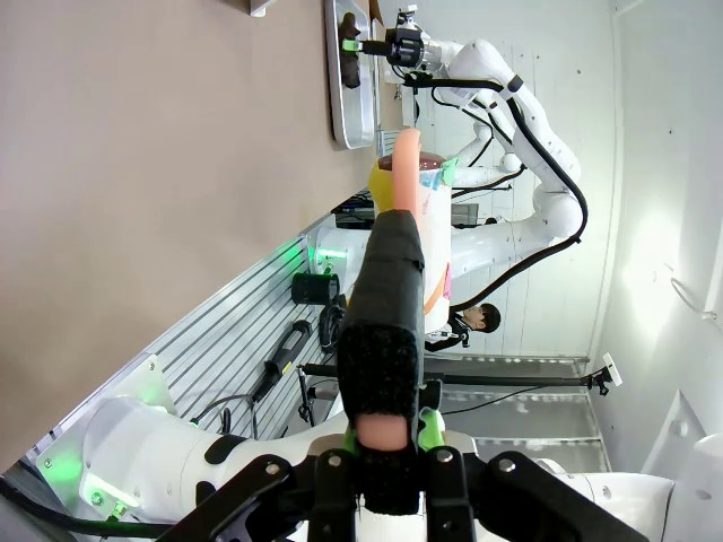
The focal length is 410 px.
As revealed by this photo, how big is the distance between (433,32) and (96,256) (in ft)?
13.401

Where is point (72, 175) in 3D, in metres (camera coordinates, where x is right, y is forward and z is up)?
(-0.210, 0.240, 0.074)

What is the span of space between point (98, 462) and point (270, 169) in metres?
0.441

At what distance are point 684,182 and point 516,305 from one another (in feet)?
7.398

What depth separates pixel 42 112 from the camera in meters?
0.202

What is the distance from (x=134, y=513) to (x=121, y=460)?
0.067 m

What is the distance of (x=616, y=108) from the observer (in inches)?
127.16

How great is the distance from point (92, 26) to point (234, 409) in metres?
0.666

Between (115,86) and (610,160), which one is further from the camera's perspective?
(610,160)

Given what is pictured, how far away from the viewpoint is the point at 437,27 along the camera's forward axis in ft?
11.291

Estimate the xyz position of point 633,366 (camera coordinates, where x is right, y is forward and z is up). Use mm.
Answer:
(2433, 3057, -798)

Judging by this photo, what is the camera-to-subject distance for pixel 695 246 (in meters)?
2.180

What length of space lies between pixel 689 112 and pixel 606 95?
4.182ft

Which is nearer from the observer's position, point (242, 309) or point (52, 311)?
point (52, 311)

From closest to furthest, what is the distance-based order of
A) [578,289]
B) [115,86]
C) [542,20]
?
1. [115,86]
2. [542,20]
3. [578,289]

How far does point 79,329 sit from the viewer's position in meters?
0.254

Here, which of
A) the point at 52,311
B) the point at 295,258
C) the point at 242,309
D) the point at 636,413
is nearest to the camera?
the point at 52,311

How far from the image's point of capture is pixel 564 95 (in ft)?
10.985

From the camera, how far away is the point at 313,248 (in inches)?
43.42

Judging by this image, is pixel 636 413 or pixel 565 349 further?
pixel 565 349

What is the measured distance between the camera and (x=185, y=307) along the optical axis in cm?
38.6

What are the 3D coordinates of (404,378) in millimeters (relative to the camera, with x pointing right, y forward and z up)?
(10, 90, -23)

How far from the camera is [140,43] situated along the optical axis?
28.2 cm
